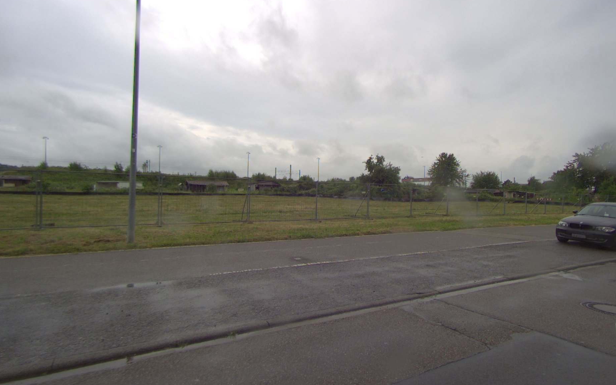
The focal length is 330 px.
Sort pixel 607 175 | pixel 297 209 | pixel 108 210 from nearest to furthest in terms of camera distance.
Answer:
pixel 108 210
pixel 297 209
pixel 607 175

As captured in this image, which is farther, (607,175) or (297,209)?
(607,175)

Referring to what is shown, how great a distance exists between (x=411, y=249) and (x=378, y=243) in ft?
3.31

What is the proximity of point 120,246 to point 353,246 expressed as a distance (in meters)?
5.53

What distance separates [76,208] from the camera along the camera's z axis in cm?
1652

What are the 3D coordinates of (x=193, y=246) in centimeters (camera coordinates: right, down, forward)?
(-275, 125, 792)

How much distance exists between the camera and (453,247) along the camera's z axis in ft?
28.7

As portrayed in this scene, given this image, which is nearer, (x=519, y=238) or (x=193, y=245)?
(x=193, y=245)

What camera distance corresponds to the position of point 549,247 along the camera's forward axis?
9294mm

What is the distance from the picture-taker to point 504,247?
358 inches

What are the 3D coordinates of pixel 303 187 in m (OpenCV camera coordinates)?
(-1.11, -1.07, 77.40)

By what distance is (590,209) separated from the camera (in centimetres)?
1030

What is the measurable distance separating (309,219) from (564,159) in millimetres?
77386

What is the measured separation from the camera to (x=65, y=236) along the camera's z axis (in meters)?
8.22

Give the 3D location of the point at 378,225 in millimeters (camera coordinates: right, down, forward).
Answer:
(2642, 1172, 12195)

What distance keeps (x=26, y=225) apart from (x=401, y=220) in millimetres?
13900

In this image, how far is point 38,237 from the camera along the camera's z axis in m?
7.94

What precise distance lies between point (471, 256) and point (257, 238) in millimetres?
5517

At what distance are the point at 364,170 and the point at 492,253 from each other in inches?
2196

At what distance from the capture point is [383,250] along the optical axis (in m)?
8.11

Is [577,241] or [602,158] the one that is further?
[602,158]

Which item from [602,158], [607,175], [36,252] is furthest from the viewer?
[602,158]

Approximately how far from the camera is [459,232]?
11.7 meters
